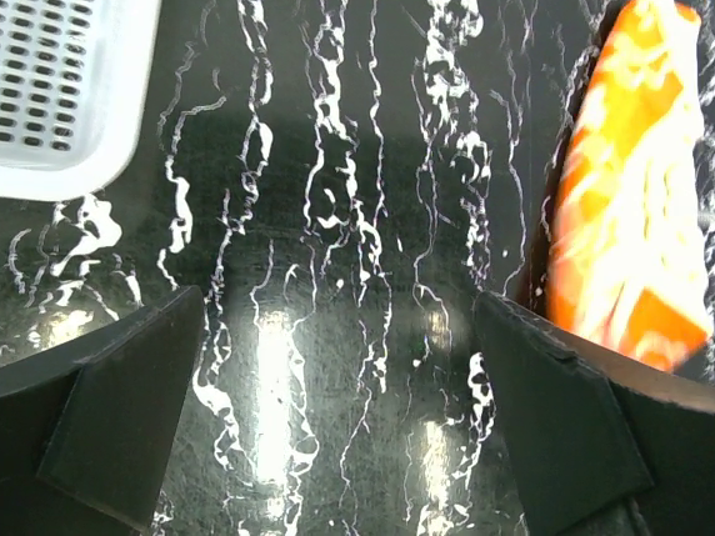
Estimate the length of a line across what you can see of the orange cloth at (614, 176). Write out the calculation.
Physical span ≈ 12.5 cm
Opposite edges: (561, 179), (694, 174)
Span in the image = √((694 - 561)² + (179 - 174)²) = 133 px
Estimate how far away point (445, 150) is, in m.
0.42
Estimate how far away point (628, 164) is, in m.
0.42
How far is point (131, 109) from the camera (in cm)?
23.7
